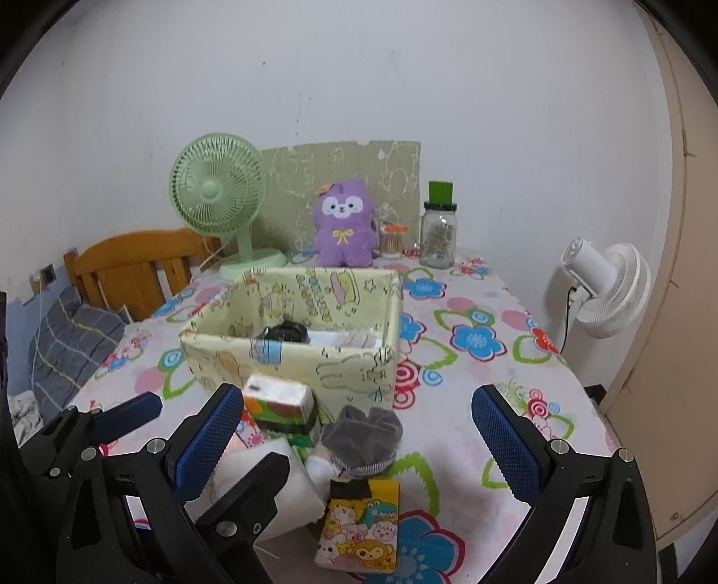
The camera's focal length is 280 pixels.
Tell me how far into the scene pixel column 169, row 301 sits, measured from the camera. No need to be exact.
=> 50 cm
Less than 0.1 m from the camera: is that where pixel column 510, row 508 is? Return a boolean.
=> False
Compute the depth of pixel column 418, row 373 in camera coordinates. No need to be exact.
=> 30 cm
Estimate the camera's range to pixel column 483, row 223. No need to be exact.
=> 65 cm
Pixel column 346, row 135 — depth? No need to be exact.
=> 58 cm
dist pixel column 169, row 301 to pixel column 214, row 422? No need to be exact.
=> 55 cm
